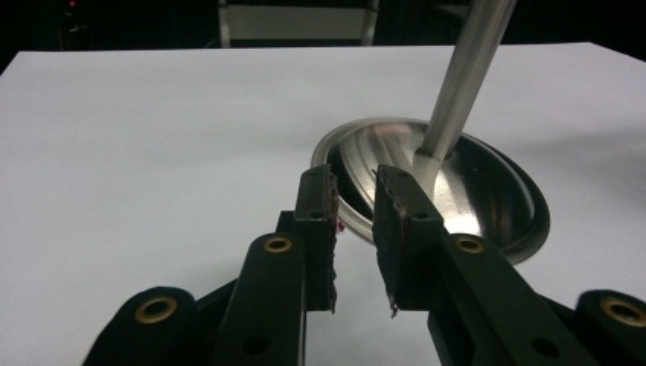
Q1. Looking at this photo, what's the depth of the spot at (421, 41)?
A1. 80.7 inches.

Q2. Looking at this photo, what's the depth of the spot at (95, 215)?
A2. 6.4 inches.

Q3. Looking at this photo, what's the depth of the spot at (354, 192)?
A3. 7.4 inches.

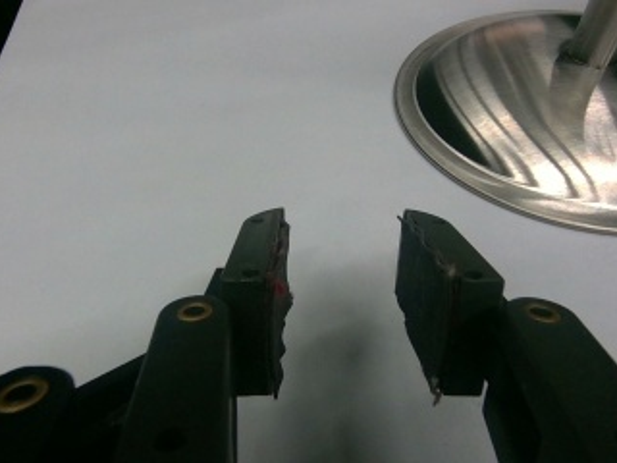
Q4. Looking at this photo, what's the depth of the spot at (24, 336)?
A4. 5.1 inches.

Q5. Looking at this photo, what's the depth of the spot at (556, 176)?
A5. 5.7 inches.

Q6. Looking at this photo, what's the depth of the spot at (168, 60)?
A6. 9.0 inches.

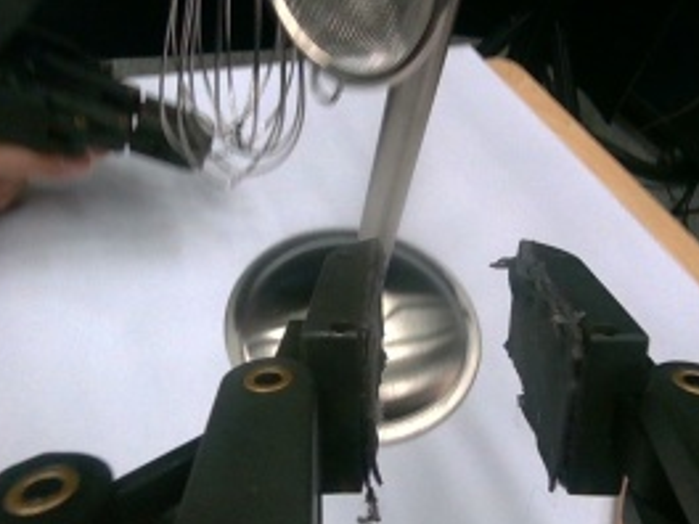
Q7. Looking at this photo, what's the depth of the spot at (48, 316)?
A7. 12.4 inches.

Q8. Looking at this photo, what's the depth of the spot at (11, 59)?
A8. 11.3 inches.

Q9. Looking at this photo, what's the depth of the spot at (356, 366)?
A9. 3.0 inches.

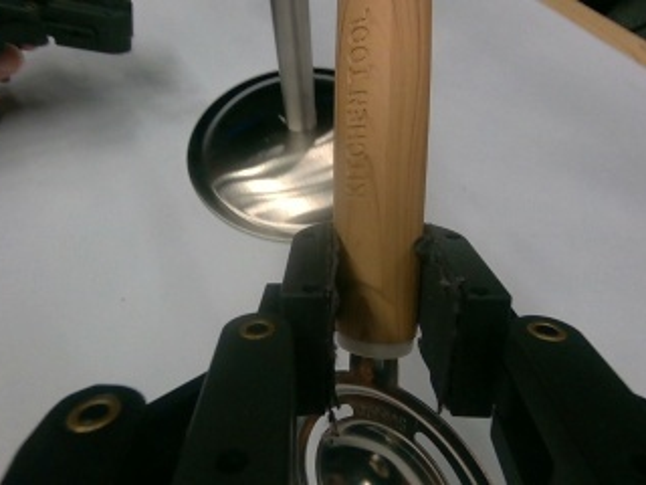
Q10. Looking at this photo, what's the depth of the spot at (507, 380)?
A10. 2.8 inches.

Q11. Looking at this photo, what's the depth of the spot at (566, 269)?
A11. 9.2 inches.

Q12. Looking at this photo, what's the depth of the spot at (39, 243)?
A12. 9.9 inches.

